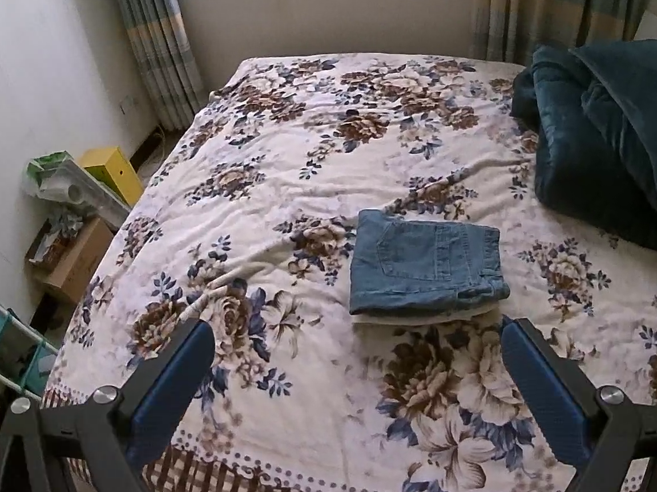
For a two-finger grasp, how wide is the stitched back pocket? (Unit: cm) Looks like 13.9 cm.
Which is nearer to us in this shot, the stitched back pocket or the floral blanket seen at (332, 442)? That's the floral blanket.
